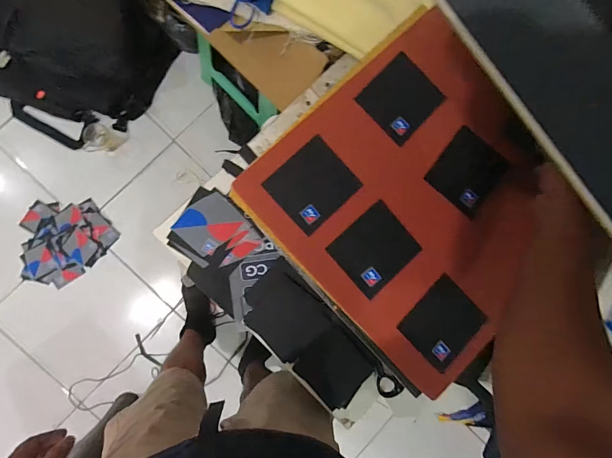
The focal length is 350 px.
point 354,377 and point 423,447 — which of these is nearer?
point 354,377

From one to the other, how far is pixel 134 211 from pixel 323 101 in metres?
0.920

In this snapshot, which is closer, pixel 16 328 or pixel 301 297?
pixel 301 297

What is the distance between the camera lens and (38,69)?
1092mm

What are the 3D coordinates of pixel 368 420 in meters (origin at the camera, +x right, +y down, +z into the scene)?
(0.221, 0.681, 1.232)

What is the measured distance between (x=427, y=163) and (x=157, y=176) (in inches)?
37.51

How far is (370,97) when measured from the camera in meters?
0.464

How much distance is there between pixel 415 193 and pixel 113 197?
1.020 m

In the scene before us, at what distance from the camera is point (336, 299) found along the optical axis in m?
0.457

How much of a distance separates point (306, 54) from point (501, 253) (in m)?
0.438

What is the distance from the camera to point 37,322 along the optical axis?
43.02 inches

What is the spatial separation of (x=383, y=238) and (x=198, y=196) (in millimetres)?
308

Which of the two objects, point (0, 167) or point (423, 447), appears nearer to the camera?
point (0, 167)

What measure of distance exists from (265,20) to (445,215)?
0.422 m

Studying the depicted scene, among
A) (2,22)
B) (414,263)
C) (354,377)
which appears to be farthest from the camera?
(2,22)

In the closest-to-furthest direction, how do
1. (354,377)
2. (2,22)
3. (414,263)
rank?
(414,263) < (354,377) < (2,22)

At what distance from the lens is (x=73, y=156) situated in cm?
110.8

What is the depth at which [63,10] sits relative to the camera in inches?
42.29

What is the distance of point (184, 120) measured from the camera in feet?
3.819

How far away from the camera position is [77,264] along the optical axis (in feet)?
3.646

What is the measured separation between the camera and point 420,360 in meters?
0.453

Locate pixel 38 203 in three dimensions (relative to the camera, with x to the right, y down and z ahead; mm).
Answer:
(-853, -81, 1110)

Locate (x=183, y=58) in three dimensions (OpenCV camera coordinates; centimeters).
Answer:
(-41.2, -57.4, 116.6)
